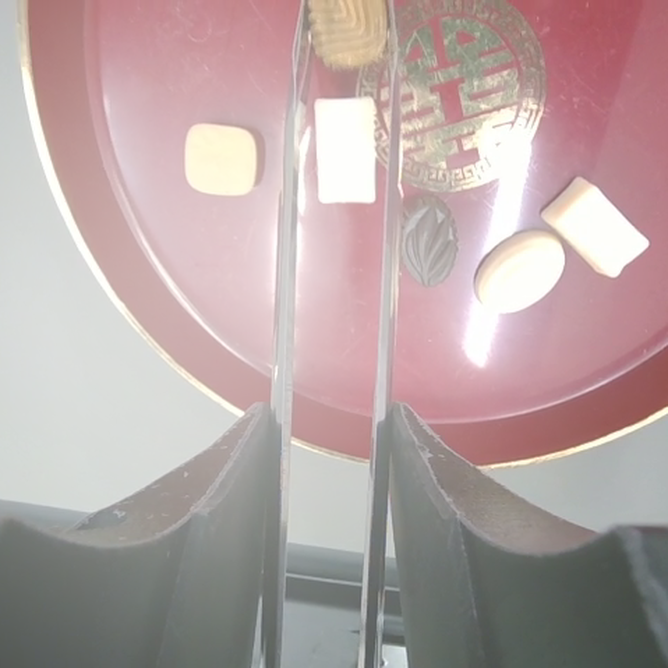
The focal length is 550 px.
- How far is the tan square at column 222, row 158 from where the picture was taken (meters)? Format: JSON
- {"estimate_m": 0.209}
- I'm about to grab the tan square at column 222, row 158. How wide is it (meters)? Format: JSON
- {"estimate_m": 0.029}
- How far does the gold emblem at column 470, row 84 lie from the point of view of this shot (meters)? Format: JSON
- {"estimate_m": 0.204}
